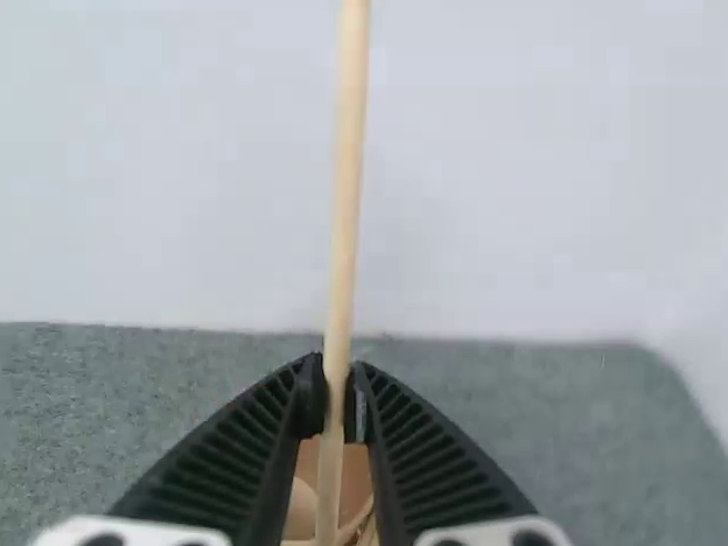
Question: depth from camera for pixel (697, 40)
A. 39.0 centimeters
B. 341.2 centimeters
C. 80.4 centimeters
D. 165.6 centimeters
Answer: A

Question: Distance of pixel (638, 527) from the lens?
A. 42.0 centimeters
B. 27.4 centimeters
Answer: A

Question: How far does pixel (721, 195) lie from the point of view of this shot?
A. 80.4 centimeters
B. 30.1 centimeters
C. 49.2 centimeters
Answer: C

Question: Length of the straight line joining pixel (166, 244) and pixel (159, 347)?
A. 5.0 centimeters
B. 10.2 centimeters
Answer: B

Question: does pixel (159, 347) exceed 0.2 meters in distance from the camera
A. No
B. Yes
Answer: B

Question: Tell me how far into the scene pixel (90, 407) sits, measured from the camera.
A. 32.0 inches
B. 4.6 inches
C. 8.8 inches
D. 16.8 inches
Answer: D

